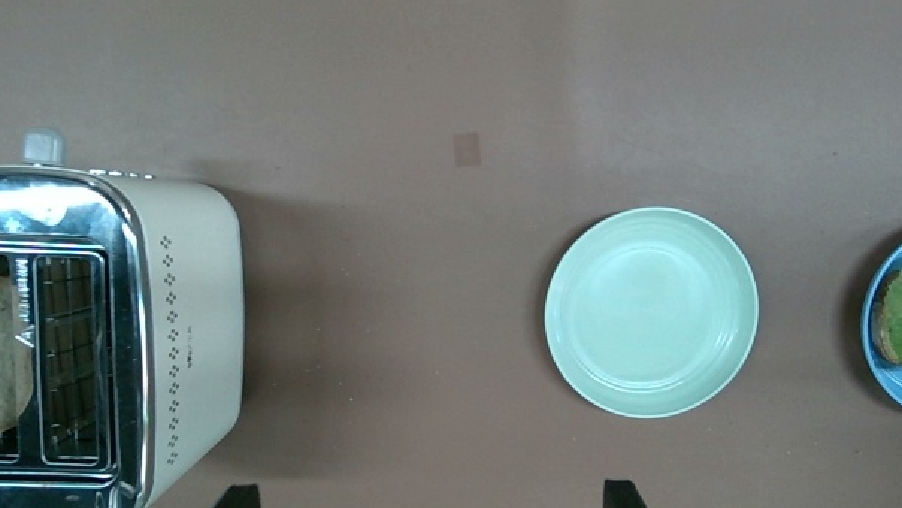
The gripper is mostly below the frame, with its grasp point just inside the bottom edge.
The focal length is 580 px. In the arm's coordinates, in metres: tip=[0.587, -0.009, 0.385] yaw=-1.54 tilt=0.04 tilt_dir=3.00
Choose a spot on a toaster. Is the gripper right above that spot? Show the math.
Toaster: pixel (169, 345)
Going straight down, the gripper lands at: (464, 289)
Offset right in the picture: about -0.204 m
Offset up in the picture: about -0.012 m
Picture right, in the arm's axes = (cos(yaw), sin(yaw)) = (cos(-1.54), sin(-1.54)) = (0.031, -1.000)
Picture up, in the arm's axes = (-sin(yaw), cos(yaw)) = (1.000, 0.031)
Move = offset right * picture right + offset up * picture up = -0.204 * (0.031, -1.000) + (-0.012) * (1.000, 0.031) = (-0.018, 0.204) m
Target = tip + move = (0.587, -0.009) + (-0.018, 0.204) = (0.569, 0.195) m
Distance to move = sqrt((-0.018)^2 + 0.204^2) = 0.205 m
Lined up (within 0.02 m)? 0.205 >= 0.02, so no
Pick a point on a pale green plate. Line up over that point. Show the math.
Pale green plate: pixel (651, 313)
Going straight down, the gripper lands at: (464, 289)
Offset right in the picture: about 0.177 m
Offset up in the picture: about -0.025 m
Picture right, in the arm's axes = (cos(yaw), sin(yaw)) = (cos(-1.54), sin(-1.54)) = (0.031, -1.000)
Picture up, in the arm's axes = (-sin(yaw), cos(yaw)) = (1.000, 0.031)
Move = offset right * picture right + offset up * picture up = 0.177 * (0.031, -1.000) + (-0.025) * (1.000, 0.031) = (-0.020, -0.178) m
Target = tip + move = (0.587, -0.009) + (-0.020, -0.178) = (0.567, -0.187) m
Distance to move = sqrt((-0.020)^2 + (-0.178)^2) = 0.179 m
Lined up before the move (within 0.02 m)? 0.179 >= 0.02, so no
